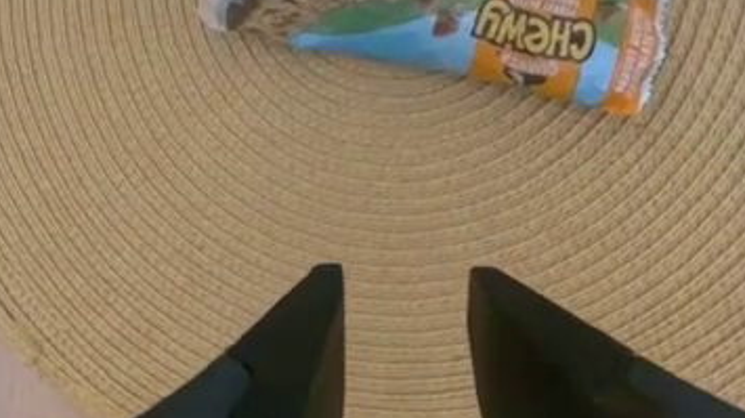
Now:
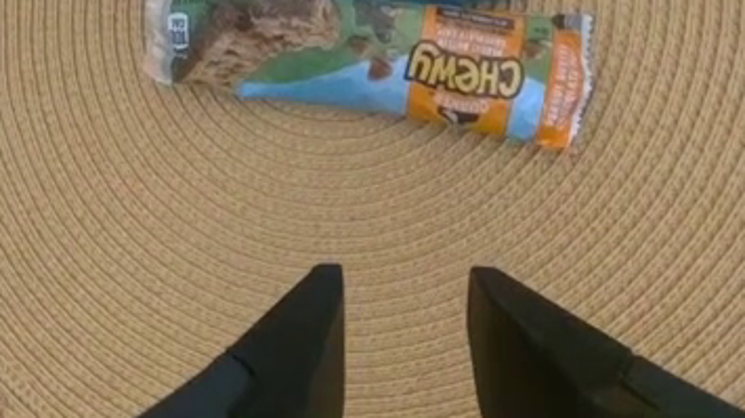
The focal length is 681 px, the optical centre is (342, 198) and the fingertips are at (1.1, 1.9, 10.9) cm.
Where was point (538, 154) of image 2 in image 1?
[602, 122]
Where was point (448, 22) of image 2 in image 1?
out of view
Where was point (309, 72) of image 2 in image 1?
[370, 25]
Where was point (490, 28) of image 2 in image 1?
out of view
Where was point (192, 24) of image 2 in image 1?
out of view
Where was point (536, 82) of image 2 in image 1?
[608, 46]
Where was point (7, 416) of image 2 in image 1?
[41, 364]
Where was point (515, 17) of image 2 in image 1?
out of view
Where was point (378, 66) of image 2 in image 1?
[445, 21]
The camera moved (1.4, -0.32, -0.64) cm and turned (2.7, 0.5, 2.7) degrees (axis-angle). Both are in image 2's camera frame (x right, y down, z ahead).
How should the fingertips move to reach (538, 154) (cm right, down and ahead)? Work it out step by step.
Match in image 1: (602, 122)
Lens distortion: small
With the camera's turn undone = (602, 122) rotated by (-2.7, -0.5, -2.7) degrees = (591, 143)
Disparity in x = 591 − 538 = 53 px
Pixels from centre = 591 − 342 = 249 px
Depth = (focal length × move right − pixels from centre × move ahead) / disparity = (681 × 1.4 − 249 × (-0.64)) / 53 = (953.4 − (-159.36)) / 53 = 1112.76 / 53 = 21.0 cm
Right of the camera = (x − centre x) × depth / focal length = (538 − 342) × 21.0 / 681 = 6.0 cm
Down from the camera = (y − centre y) × depth / focal length = (154 − 198) × 21.0 / 681 = -1.4 cm
From the fingertips = (right, down, depth) − fingertips = (6.0, -1.4, 21.0) − (1.1, 1.9, 10.9) = (4.9, -3.3, 10.1) cm
Would closing now pinch that exact spot? no
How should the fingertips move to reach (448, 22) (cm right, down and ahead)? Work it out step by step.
Match in image 1: out of view, so can't triangulate
Depth by eye ≈ 19.8 cm
Right of the camera = (x − centre x) × depth / focal length = (448 − 342) × 19.8 / 681 = 3.1 cm
Down from the camera = (y − centre y) × depth / focal length = (22 − 198) × 19.8 / 681 = -5.1 cm
From the fingertips = (right, down, depth) − fingertips = (3.1, -5.1, 19.8) − (1.1, 1.9, 10.9) = (2.0, -7.0, 8.9) cm
Would closing now pinch that exact spot? no
